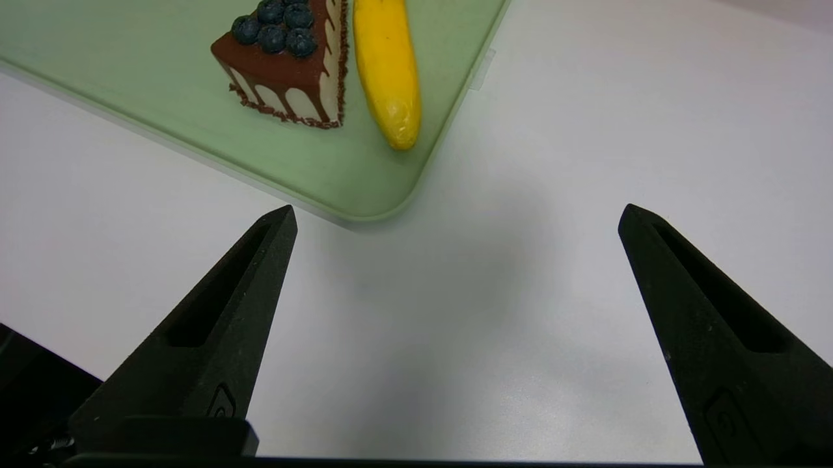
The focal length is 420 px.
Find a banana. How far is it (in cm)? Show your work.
Location: (387, 72)
Opposite edges: (361, 79), (417, 68)
Size in pixels = sqrt((417 - 361)^2 + (79 - 68)^2) = 57 px
Physical size: about 3.2 cm
Depth = focal length * physical size / size in pixels = 420 * 3.2 / 57 = 23.6 cm
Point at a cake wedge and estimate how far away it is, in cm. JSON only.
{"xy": [286, 65], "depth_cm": 22.5}
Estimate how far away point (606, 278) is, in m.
0.234
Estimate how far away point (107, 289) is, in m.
0.254
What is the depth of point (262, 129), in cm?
26.7
